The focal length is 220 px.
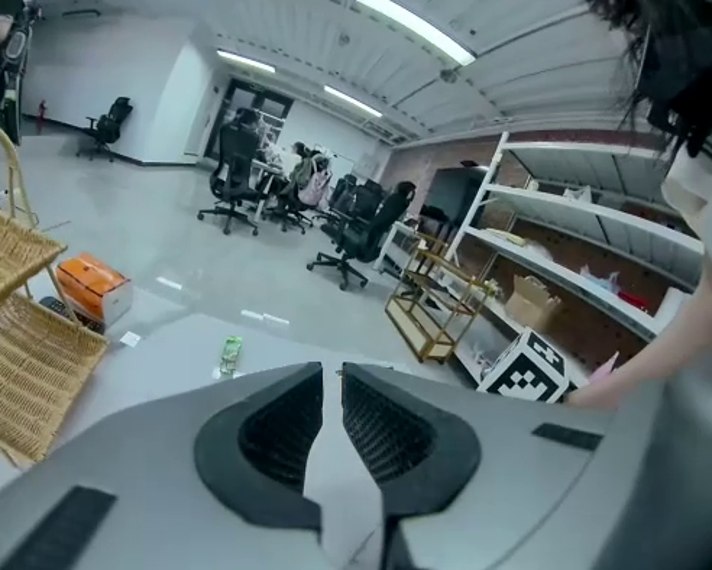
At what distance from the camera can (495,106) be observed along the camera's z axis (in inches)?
86.10

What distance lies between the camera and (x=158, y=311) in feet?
1.217

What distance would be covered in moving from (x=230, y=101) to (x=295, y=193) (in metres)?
3.575

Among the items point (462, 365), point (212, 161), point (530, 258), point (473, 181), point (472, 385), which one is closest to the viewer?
point (530, 258)

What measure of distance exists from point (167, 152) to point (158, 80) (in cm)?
141.3

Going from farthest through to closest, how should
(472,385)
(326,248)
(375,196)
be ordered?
(375,196)
(326,248)
(472,385)

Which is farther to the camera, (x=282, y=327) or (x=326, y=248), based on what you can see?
(x=326, y=248)

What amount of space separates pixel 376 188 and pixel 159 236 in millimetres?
2999

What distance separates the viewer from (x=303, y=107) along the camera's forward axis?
3.657m

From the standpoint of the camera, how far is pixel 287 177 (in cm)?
261.2

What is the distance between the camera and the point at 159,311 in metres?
0.373

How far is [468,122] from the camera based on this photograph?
291.2 centimetres

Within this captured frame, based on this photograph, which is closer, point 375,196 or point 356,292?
point 356,292

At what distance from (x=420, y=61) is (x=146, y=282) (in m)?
3.685

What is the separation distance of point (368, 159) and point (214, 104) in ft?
12.712

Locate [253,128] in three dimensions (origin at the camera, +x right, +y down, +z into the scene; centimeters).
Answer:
(-87.9, -137.0, 148.3)

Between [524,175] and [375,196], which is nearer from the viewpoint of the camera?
[524,175]

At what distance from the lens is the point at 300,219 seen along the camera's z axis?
11.713ft

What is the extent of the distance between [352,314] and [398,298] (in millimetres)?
560

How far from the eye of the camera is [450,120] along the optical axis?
3.140m

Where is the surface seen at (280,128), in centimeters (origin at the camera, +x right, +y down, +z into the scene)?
(-158.1, -334.9, 375.2)

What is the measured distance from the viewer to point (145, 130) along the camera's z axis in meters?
2.079

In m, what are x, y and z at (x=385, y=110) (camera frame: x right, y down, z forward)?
(0.670, -3.403, 3.503)
